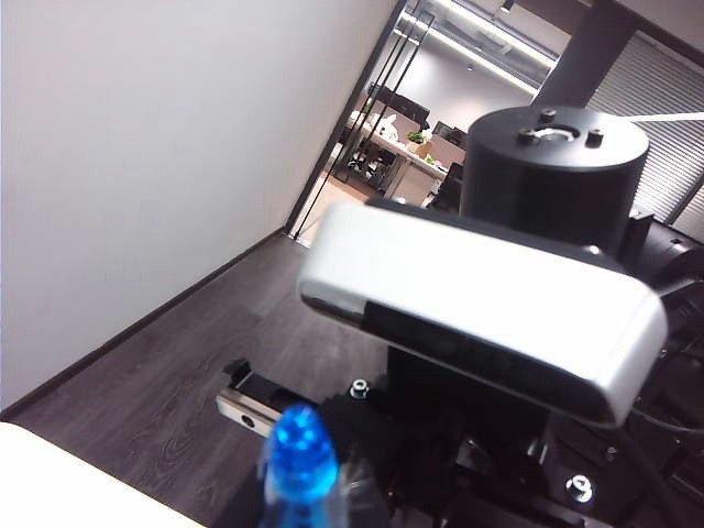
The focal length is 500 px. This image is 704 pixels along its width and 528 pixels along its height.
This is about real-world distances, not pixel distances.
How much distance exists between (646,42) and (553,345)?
9.784 ft

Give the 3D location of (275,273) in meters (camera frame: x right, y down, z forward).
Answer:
(-0.526, 0.049, 3.056)

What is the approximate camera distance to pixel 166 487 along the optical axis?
4.771 ft

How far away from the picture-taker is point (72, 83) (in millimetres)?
894

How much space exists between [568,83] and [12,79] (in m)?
2.66

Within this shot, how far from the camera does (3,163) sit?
849mm

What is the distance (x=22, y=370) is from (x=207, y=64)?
932 mm

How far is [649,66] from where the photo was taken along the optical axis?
2.50 m

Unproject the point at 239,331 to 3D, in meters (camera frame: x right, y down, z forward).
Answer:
(-0.567, 0.308, 2.319)

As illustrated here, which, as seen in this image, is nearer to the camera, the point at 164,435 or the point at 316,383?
the point at 164,435

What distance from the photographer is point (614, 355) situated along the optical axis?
0.09 m

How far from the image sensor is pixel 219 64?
1.36 m

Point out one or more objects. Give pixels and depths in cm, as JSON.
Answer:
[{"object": "dark wood floor", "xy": [166, 374], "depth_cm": 184.6}]

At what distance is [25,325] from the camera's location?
120.1cm

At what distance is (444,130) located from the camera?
425.1 cm

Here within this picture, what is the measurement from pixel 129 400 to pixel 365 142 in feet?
9.21

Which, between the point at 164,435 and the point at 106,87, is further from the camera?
the point at 164,435

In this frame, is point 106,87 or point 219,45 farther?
point 219,45
